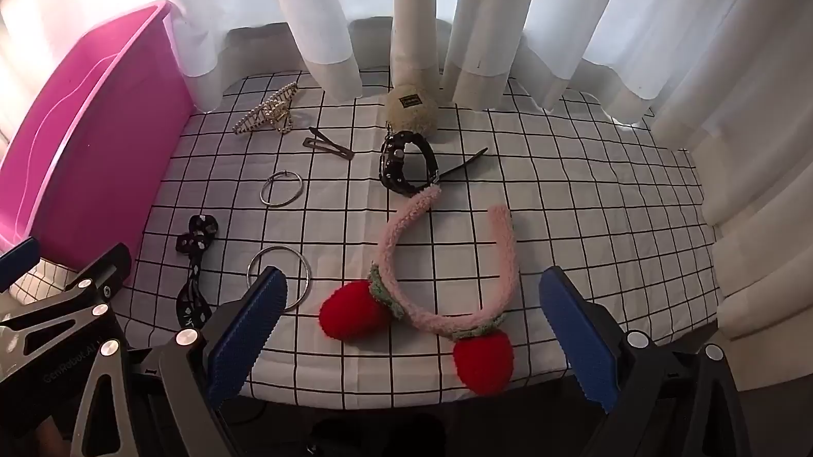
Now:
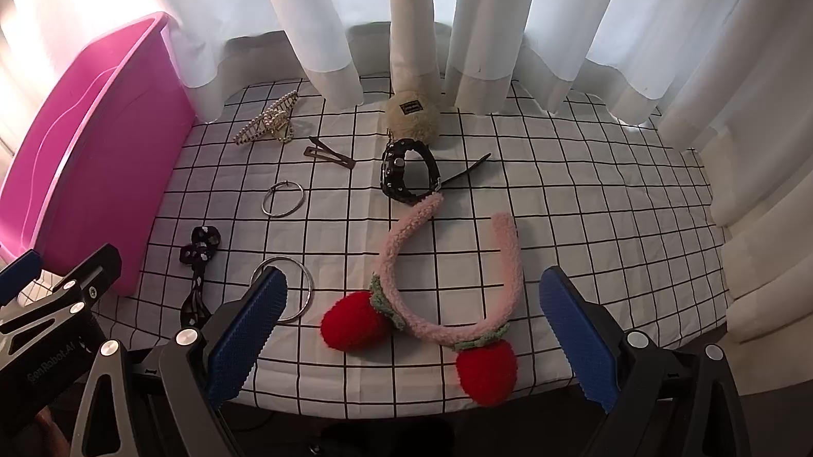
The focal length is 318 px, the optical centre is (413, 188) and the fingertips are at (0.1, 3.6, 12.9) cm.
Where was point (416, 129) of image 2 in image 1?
[414, 122]
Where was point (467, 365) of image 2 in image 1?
[464, 354]
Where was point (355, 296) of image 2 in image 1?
[354, 285]
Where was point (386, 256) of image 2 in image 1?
[385, 246]
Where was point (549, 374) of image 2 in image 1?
[544, 365]
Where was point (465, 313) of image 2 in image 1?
[462, 304]
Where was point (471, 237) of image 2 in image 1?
[467, 229]
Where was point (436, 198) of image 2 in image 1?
[434, 190]
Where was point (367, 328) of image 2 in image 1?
[366, 317]
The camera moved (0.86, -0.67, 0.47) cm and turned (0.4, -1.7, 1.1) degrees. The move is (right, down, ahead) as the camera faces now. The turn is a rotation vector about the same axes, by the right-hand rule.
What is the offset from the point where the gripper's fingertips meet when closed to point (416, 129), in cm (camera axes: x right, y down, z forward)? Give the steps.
Match in image 1: (414, 122)
Lens distortion: small
With the camera's turn undone = (414, 122) rotated by (-0.4, 1.7, -1.1) degrees = (422, 124)
Shift in x = 422 - 416 = 6 px, too small to triangulate
Depth: about 36.9 cm
Right of the camera = (x - centre x) * depth / focal length = (416 - 413) * 36.9 / 318 = 0.3 cm
Down from the camera = (y - centre y) * depth / focal length = (129 - 188) * 36.9 / 318 = -6.8 cm
Offset = (right, down, depth) - fingertips = (0.3, -6.8, 36.9) - (0.1, 3.6, 12.9) = (0.2, -10.4, 24.0) cm
Would closing now pinch that exact spot? no
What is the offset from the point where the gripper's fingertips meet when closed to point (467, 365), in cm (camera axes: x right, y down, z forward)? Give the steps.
Match in image 1: (464, 354)
Lens distortion: large, but it mostly cancels out here
With the camera's turn undone = (464, 354) rotated by (-0.4, 1.7, -1.1) degrees = (477, 357)
Shift in x = 477 - 467 = 10 px
Pixels from centre = 477 - 413 = 64 px
Depth = (focal length * move right - pixels from centre * move ahead) / shift = (318 * 0.86 - 64 * 0.47) / 10 = (273.48 - 30.08) / 10 = 243.4 / 10 = 24.3 cm
Right of the camera: about 4.7 cm
Down from the camera: about 15.4 cm
Offset = (right, down, depth) - fingertips = (4.7, 15.4, 24.3) - (0.1, 3.6, 12.9) = (4.6, 11.8, 11.4) cm
Would closing now pinch that exact spot? no
